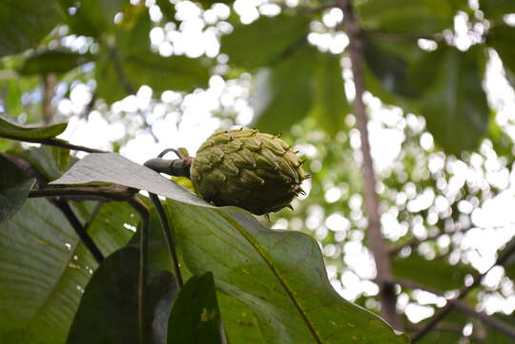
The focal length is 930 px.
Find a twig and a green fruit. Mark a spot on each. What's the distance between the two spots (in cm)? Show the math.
Twig: at (168, 237), depth: about 66.5 cm
Green fruit: at (247, 171), depth: about 65.8 cm
Difference in the image plane: about 7.4 cm
Depth difference = 66.5 - 65.8 = 0.7 cm
Distance = sqrt(difference in the image plane^2 + depth difference^2) = sqrt(7.4^2 + 0.7^2) = 7.4 cm
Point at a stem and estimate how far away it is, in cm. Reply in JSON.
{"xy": [88, 192], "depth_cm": 65.4}
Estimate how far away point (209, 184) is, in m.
0.668
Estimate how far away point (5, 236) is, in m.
0.751
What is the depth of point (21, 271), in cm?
75.0
